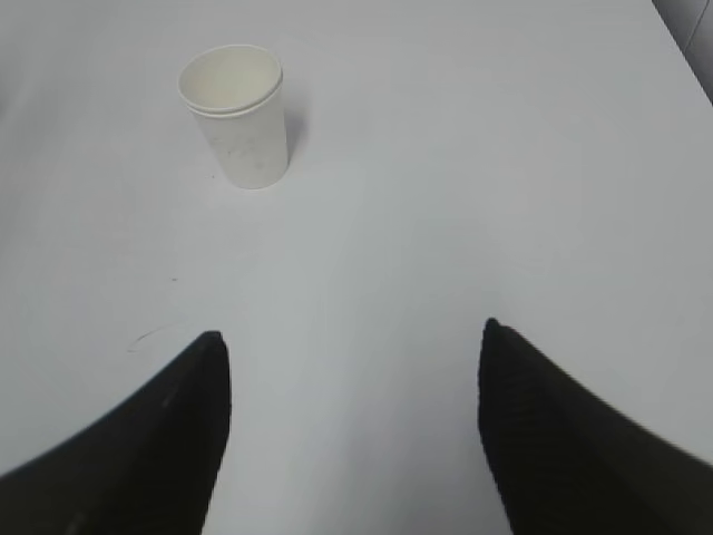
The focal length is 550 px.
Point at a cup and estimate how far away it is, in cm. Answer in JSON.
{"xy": [236, 115], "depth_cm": 36.2}
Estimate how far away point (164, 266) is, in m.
0.394
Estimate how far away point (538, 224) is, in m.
0.398
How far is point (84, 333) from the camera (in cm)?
36.5
